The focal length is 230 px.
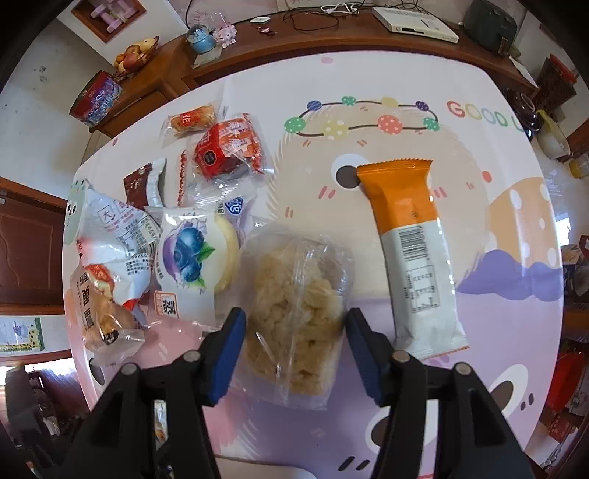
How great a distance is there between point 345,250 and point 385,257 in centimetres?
2.7

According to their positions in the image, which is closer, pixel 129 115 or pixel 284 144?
pixel 284 144

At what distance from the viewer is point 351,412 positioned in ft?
0.42

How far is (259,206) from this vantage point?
0.516 ft

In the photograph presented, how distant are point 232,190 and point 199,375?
0.433 feet

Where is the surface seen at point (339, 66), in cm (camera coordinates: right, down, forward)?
(4.3, -18.2, 16.0)

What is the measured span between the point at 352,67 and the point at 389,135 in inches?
3.59

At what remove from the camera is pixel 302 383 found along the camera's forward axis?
4.34 inches

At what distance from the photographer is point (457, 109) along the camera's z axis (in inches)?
5.30

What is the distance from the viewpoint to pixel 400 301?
0.402 feet

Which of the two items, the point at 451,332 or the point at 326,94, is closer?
the point at 451,332

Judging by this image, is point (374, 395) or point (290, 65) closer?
point (374, 395)

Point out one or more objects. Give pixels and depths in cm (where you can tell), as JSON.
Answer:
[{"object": "red packet", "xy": [228, 151], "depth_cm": 13.6}, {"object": "blueberry bun packet", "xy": [191, 254], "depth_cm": 12.3}, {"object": "wooden sideboard", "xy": [331, 33]}, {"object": "orange-and-white bar", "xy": [409, 258], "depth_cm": 11.7}]

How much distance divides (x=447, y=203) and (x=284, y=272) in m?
0.12

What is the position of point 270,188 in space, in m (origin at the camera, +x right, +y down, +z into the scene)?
(-0.018, -0.047, 0.157)

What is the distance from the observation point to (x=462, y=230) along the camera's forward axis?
0.419 ft

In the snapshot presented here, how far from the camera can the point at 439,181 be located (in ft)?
0.44

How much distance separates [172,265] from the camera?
0.395 ft
